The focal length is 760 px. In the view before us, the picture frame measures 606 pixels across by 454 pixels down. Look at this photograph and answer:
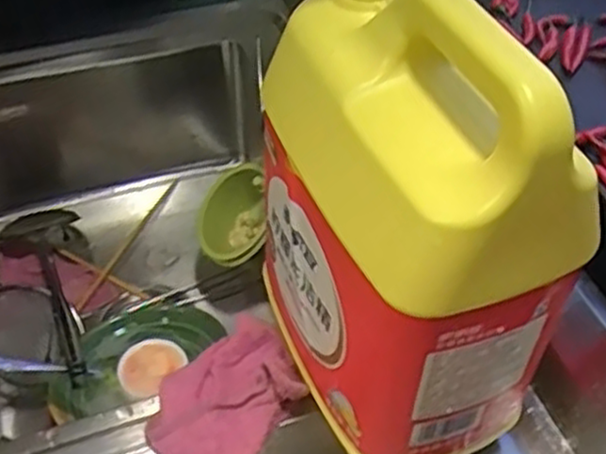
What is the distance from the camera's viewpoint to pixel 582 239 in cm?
40.8

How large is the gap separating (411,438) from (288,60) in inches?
10.33

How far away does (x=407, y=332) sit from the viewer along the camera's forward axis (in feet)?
1.466

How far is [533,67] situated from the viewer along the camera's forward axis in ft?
1.135

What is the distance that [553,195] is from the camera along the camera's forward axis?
369 millimetres

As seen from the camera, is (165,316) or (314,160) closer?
(314,160)

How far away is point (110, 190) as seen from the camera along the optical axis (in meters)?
1.078

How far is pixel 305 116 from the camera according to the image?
1.500 ft

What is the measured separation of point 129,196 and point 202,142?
0.128m

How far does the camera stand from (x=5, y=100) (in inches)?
38.13

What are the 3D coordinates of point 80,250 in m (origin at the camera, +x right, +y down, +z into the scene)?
(-0.304, 0.032, 1.049)

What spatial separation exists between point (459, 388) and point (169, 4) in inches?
38.41

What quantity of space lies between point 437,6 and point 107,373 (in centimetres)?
59.1

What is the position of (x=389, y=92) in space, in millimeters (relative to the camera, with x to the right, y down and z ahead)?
(49, -76, 425)

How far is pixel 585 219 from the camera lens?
0.397 metres

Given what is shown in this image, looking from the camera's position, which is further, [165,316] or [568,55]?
[165,316]

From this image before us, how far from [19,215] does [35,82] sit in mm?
190

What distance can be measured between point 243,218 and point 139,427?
1.135ft

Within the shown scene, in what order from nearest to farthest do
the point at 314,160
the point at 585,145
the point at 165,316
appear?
the point at 314,160, the point at 585,145, the point at 165,316

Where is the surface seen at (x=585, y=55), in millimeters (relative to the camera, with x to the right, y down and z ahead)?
(252, -152, 660)

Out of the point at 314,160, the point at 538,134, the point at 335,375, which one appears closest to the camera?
the point at 538,134

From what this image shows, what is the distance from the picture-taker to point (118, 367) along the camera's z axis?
0.828 meters

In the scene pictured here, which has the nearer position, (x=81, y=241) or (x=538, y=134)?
(x=538, y=134)
